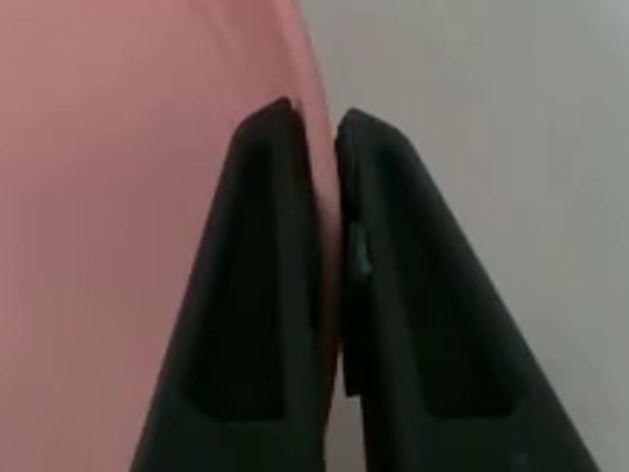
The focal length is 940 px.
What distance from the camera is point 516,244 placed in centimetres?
16.7

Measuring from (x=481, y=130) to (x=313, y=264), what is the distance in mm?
81

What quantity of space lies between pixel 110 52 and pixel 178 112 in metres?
0.018

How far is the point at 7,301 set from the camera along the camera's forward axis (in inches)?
6.11

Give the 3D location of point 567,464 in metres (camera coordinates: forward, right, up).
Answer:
(0.077, 0.020, -0.018)

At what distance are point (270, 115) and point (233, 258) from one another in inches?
0.98

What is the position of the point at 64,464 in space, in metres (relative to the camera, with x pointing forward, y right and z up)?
(0.147, -0.040, -0.036)

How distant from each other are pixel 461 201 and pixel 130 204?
0.062 metres

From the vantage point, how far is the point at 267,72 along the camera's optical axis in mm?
129

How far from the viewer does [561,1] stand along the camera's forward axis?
17.5cm

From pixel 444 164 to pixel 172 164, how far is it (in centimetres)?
5.6

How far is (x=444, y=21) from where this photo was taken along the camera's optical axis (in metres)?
0.182

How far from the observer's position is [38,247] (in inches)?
6.04

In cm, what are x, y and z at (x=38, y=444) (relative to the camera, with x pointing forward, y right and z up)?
(14.9, -4.5, -3.4)

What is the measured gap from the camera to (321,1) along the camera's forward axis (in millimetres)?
192

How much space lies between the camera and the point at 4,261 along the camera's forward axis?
0.156 metres

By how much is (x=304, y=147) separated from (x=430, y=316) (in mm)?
30

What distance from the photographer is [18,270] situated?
0.155 meters
